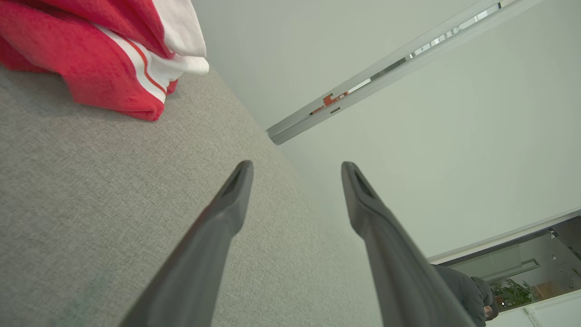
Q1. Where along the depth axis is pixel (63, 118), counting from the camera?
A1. about 15.7 centimetres

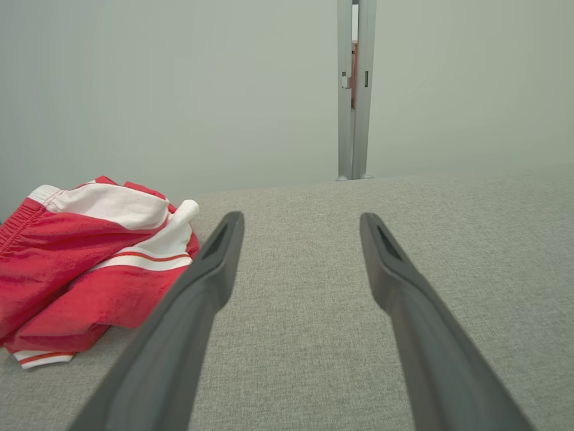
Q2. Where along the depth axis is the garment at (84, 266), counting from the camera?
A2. about 22.7 centimetres

